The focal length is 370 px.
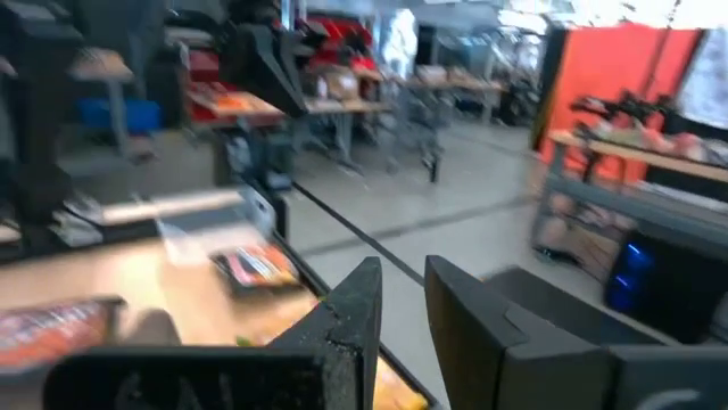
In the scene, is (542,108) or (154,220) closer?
(154,220)

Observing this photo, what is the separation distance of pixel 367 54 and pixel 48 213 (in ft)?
15.161

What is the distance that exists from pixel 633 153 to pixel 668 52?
2.375 metres

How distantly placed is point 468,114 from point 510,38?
1.716 meters

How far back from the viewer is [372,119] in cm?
471.2

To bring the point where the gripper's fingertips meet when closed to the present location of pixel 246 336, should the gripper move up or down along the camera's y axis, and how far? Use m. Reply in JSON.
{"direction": "down", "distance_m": 0.157}

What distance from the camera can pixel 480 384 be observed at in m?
0.067

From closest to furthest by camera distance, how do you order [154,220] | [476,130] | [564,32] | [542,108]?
[154,220]
[564,32]
[542,108]
[476,130]

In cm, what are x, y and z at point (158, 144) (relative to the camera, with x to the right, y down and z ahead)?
(-239.2, -74.7, 424.0)

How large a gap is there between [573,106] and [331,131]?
2750 millimetres

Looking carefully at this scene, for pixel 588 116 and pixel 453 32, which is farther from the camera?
pixel 453 32

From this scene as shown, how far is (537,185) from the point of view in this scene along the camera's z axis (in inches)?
159.70

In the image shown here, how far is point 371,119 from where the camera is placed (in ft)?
15.495

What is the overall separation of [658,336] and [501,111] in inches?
189.63

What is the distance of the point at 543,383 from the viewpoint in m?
0.047

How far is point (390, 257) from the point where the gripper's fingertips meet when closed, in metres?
2.303

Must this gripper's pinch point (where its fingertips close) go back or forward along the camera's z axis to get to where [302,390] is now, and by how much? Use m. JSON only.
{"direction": "back", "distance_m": 0.073}

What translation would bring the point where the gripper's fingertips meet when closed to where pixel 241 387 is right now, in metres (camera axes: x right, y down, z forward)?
(-0.023, -0.001, -0.073)

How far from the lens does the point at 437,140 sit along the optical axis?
4499 millimetres

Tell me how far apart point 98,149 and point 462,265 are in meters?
2.723

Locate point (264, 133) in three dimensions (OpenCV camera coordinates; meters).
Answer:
(-0.864, -0.642, 3.160)

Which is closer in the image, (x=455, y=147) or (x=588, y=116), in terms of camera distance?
(x=588, y=116)

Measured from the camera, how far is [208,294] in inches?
22.93

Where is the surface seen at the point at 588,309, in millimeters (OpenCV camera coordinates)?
(1241, 558, 2027)

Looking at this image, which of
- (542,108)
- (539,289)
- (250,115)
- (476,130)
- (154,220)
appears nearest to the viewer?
(154,220)

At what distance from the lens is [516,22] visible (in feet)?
16.434

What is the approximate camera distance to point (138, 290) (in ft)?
1.881
